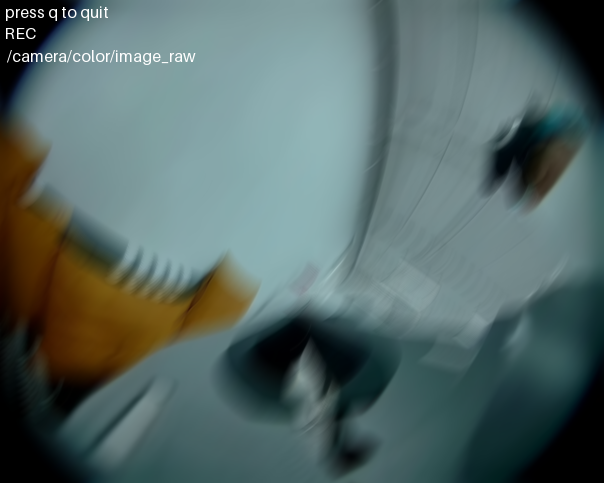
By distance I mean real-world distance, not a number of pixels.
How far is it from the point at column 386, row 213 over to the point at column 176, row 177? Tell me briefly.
I get 2.94m.

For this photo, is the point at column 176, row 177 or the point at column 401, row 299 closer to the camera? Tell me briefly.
The nearer one is the point at column 176, row 177.

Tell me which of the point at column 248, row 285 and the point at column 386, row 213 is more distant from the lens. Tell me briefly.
The point at column 386, row 213 is further.

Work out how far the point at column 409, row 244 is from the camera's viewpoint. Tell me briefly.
Its depth is about 2.52m.

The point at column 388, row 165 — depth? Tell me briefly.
About 1.51m.

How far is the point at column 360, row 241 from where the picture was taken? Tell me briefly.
Roughly 3.54m.

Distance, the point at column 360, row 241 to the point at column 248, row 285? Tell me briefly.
Around 3.19m, point to point.

